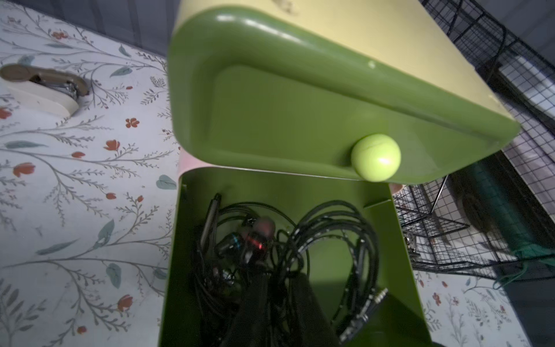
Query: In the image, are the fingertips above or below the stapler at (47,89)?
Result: below
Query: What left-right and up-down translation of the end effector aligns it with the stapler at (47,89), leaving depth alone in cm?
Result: 25.9 centimetres left and 6.8 centimetres up
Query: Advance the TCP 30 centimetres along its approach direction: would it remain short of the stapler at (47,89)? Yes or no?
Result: no
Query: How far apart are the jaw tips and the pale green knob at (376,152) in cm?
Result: 7.8 centimetres
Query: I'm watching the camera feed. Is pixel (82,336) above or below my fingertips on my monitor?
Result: below
